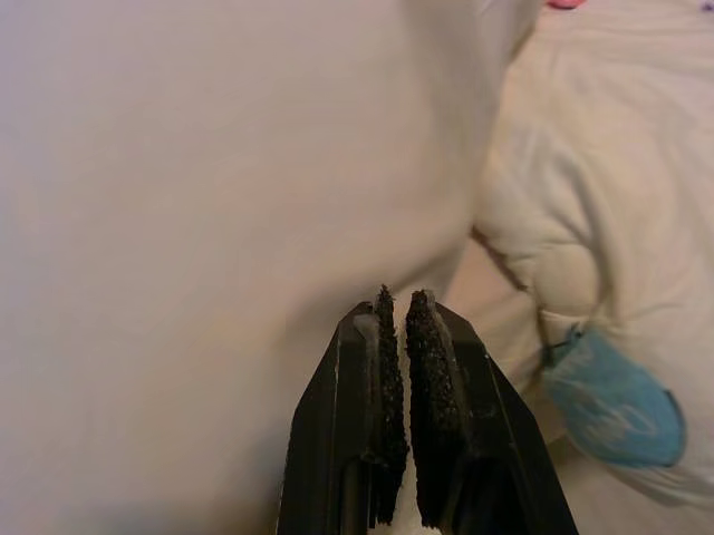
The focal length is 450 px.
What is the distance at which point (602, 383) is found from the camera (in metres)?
0.229

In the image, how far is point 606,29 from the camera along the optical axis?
0.969 ft

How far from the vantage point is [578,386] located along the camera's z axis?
23.9 cm

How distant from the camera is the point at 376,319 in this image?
0.298 ft

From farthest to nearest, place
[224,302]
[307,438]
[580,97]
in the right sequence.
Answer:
[580,97] → [224,302] → [307,438]

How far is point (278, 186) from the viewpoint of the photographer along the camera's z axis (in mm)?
110

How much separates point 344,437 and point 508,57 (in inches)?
9.66

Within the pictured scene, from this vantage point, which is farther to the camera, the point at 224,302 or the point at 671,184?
the point at 671,184

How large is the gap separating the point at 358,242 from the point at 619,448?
0.694 feet

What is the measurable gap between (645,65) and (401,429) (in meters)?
0.300

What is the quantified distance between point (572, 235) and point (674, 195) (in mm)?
56

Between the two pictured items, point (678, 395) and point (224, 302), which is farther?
point (678, 395)

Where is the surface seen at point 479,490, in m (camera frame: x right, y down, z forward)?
(0.019, 0.035, 0.068)

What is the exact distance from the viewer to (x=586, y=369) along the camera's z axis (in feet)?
0.763

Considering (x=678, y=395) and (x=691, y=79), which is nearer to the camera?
(x=678, y=395)

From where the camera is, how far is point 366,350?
0.258ft

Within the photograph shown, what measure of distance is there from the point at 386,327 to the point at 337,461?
0.030 metres

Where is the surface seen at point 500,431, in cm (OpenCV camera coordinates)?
(2.2, 2.6, 6.8)

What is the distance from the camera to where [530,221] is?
0.241m

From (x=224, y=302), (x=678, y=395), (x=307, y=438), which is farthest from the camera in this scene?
(x=678, y=395)

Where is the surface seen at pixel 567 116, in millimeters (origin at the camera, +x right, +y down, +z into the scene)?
(119, -82, 254)

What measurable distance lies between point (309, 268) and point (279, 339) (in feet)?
0.060

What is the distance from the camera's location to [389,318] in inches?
3.68
